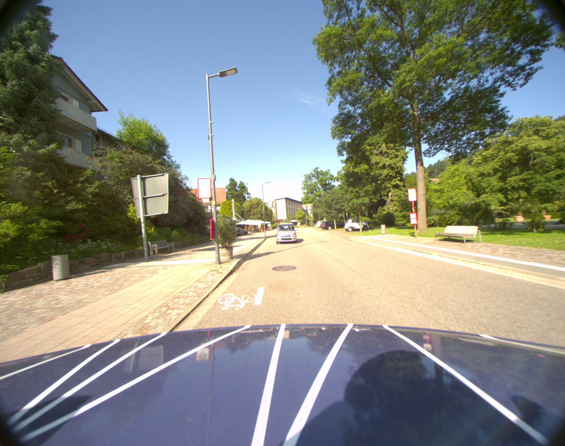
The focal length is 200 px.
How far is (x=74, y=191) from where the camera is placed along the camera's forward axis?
9.14 meters

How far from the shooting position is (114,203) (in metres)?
11.0

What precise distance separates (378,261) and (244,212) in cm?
5472

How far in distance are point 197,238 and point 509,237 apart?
21.0 metres

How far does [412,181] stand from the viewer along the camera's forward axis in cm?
4541

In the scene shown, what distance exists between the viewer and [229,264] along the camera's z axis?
313 inches

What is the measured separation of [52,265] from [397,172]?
140 ft

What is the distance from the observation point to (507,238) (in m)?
9.80

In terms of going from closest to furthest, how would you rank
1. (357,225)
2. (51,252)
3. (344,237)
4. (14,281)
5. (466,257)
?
(14,281) → (466,257) → (51,252) → (344,237) → (357,225)

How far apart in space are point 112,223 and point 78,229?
2064 mm

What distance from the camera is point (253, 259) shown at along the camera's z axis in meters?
9.73

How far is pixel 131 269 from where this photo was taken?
8151 millimetres

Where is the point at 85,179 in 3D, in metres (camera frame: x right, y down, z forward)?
(-9.68, -2.23, 9.68)

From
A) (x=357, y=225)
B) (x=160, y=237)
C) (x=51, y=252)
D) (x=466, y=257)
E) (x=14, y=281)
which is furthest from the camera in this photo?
(x=357, y=225)

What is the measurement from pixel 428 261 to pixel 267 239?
1575 cm

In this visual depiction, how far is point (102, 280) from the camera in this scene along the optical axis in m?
6.62

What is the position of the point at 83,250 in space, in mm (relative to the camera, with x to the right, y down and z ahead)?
(-8201, 1031, 8115)

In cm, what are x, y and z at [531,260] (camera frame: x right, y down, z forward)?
(761, 109, 608)

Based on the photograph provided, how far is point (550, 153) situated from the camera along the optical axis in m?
43.6

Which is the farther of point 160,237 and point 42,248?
point 160,237

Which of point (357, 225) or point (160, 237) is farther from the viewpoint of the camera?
point (357, 225)

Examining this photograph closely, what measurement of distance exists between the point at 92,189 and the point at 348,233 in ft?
69.4
